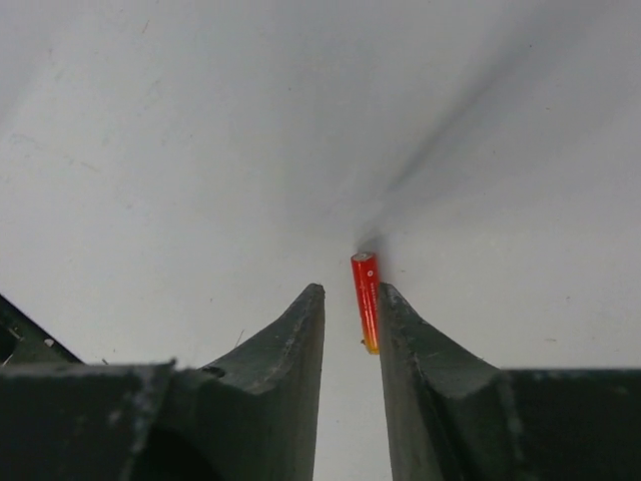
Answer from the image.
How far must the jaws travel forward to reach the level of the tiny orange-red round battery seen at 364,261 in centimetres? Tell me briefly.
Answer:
About 2.2 centimetres along the axis.
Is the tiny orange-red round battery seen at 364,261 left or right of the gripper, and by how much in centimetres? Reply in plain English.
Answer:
For the tiny orange-red round battery seen at 364,261: 0.6 centimetres to the right.
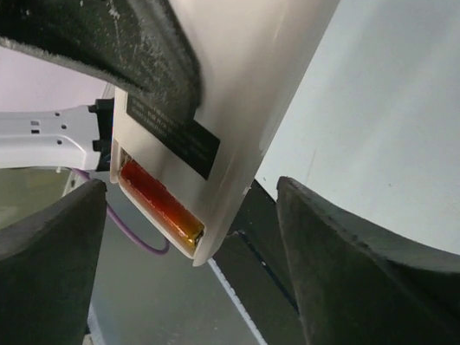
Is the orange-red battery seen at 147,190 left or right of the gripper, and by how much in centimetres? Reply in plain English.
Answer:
For the orange-red battery seen at 147,190: 1.7 centimetres to the left.
